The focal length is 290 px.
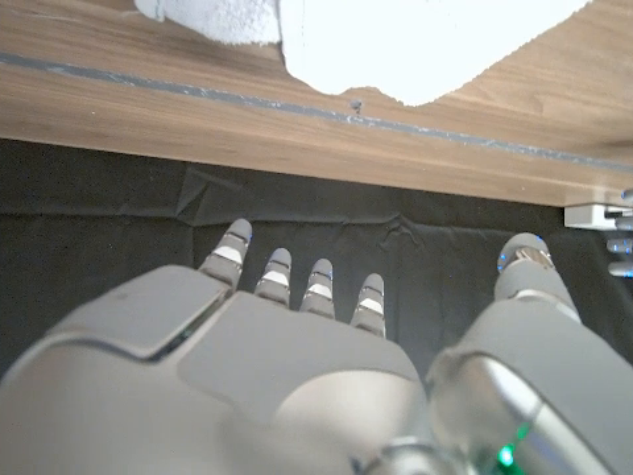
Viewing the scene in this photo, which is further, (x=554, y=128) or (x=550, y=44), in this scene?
(x=554, y=128)

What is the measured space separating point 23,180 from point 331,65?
55.1cm

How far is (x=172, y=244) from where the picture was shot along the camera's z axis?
531mm

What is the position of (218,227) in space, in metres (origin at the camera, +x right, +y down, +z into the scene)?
(-0.171, -0.015, 0.541)

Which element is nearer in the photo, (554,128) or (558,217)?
(554,128)

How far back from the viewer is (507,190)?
57.1 cm

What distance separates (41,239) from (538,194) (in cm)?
91.6

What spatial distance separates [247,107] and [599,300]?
923mm

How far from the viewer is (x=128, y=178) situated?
528 millimetres

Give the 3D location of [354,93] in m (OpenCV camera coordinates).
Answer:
(0.036, -0.121, 0.268)

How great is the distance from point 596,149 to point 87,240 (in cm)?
75.8

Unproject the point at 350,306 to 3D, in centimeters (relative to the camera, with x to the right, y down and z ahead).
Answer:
(6.8, 12.6, 56.4)

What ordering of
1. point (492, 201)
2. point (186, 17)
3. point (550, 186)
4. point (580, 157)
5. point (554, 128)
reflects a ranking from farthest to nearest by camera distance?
point (492, 201)
point (550, 186)
point (580, 157)
point (554, 128)
point (186, 17)

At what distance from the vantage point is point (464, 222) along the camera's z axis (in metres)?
0.61

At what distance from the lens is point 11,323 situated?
49.7 cm

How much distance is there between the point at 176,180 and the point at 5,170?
9.33 inches

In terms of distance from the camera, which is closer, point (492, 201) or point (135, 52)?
point (135, 52)

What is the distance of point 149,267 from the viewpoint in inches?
20.67

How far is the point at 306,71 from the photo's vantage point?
0.741ft

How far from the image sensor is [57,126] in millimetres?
408

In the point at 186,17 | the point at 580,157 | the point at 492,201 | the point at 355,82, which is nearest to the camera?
the point at 186,17

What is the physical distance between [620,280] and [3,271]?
130.2 cm

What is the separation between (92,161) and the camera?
1.713 feet
